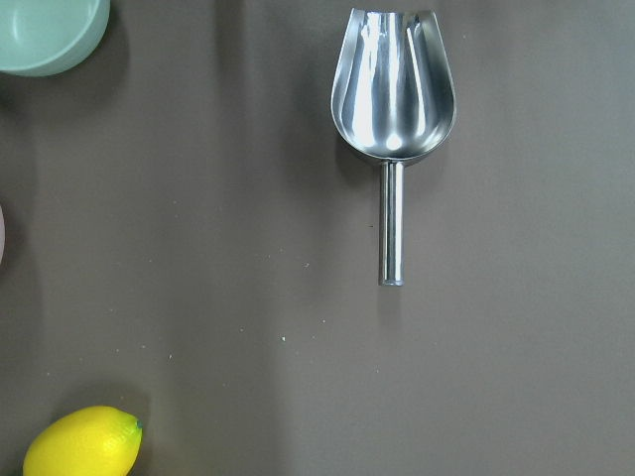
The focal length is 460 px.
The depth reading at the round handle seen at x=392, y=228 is 13.3 inches.
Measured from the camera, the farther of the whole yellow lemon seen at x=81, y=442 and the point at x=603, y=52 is the point at x=603, y=52.
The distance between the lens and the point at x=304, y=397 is 15.1 inches.
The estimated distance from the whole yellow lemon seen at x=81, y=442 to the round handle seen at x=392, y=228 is 10.9 inches.
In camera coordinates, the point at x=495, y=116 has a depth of 15.4 inches.
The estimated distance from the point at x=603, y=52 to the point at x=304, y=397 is 15.4 inches.
